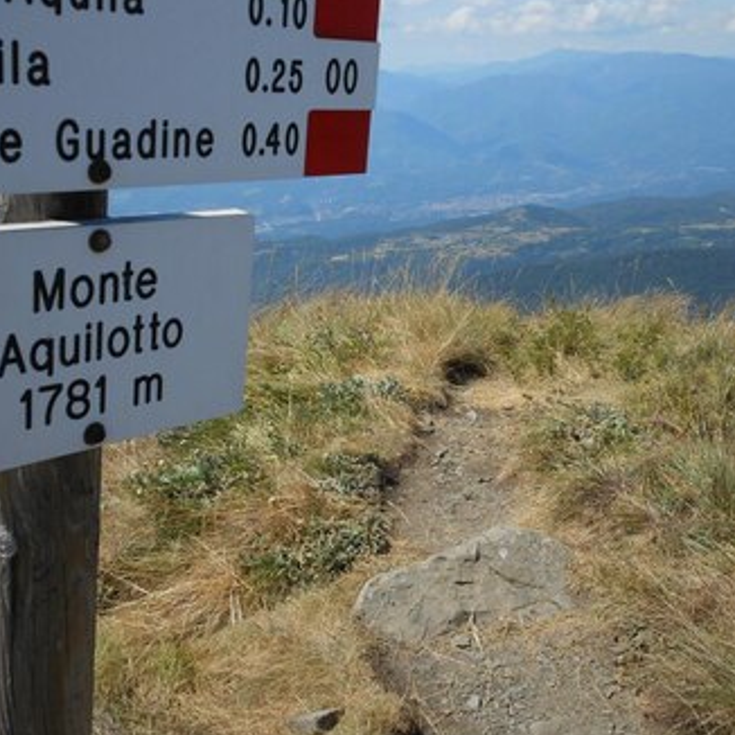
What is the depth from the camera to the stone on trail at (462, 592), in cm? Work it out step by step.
Edge pixels: (353, 610), (568, 560)
Real size across the view ~ 29.5 cm
Size in pixels = sqrt((568 - 353)**2 + (610 - 560)**2) = 221 px
Focal length ~ 1070 px
Depth = focal length * real size / size in pixels = 1070 * 29.5 / 221 = 142.8 cm
